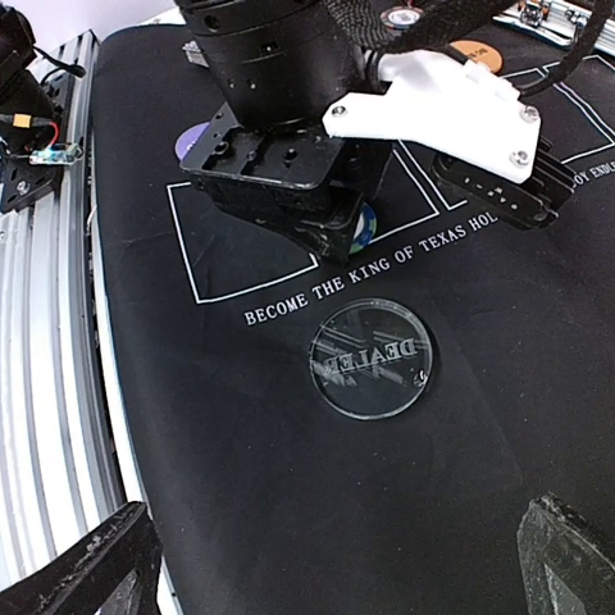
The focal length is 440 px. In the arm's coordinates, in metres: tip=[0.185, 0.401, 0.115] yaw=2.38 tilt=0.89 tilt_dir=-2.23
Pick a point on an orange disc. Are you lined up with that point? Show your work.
Orange disc: pixel (483, 54)
Spot straight below the gripper: (368, 513)
Offset right in the image ≈ 0.116 m
Offset up in the image ≈ 0.320 m
Image right, in the arm's axes = (cos(yaw), sin(yaw)) = (cos(2.38), sin(2.38)) = (-0.724, 0.690)
Image up, in the arm's axes = (-sin(yaw), cos(yaw)) = (-0.690, -0.724)
Move = offset right × image right + offset up × image up = 0.116 × (-0.724, 0.690) + 0.320 × (-0.690, -0.724) = (-0.305, -0.152) m
New position = tip + move = (0.185, 0.401) + (-0.305, -0.152) = (-0.120, 0.249) m
Distance to move = √((-0.305)² + (-0.152)²) = 0.341 m
Lined up (within 0.02 m)? 0.341 ≥ 0.02, so no
